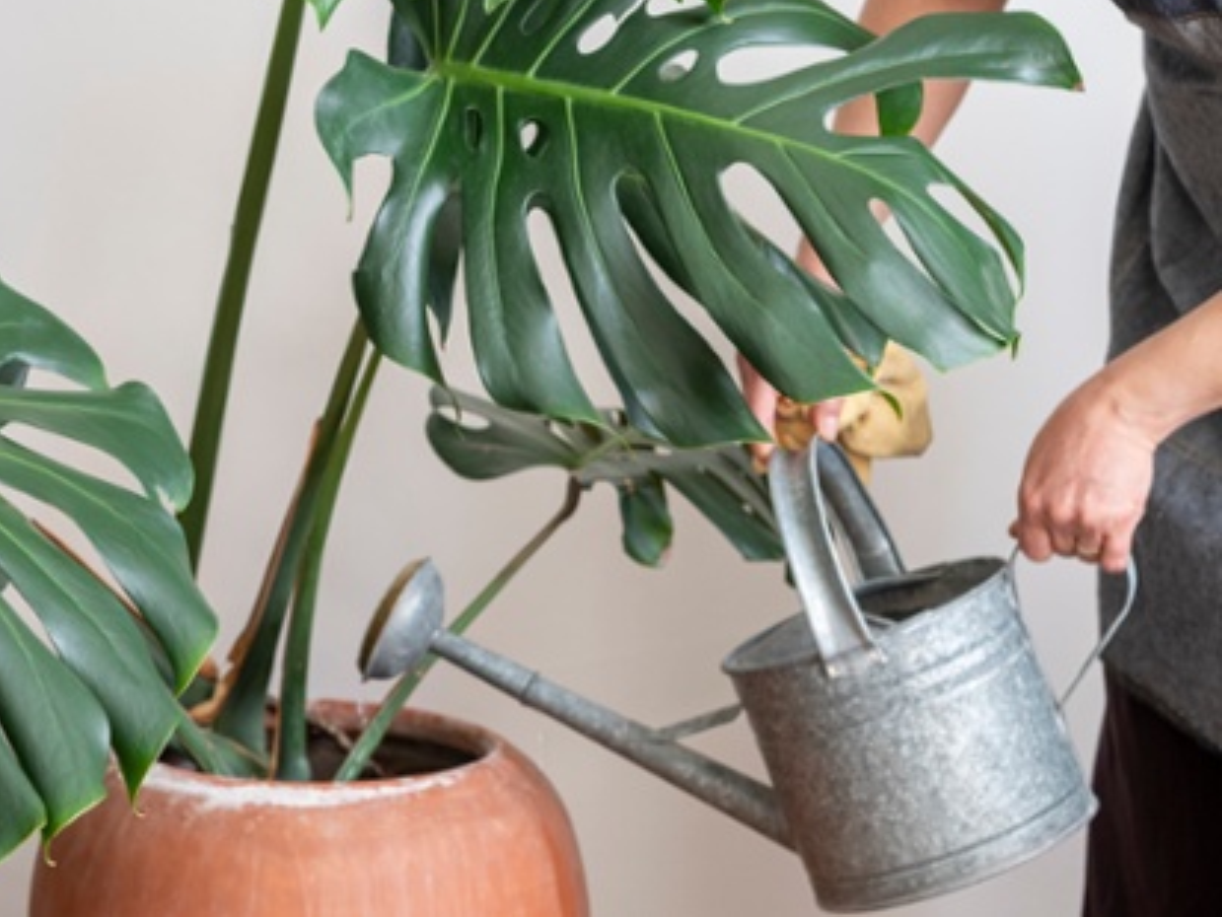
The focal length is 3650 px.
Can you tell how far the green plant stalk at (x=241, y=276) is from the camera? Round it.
Around 216 cm
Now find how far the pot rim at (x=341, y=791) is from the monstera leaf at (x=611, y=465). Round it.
Around 31 cm
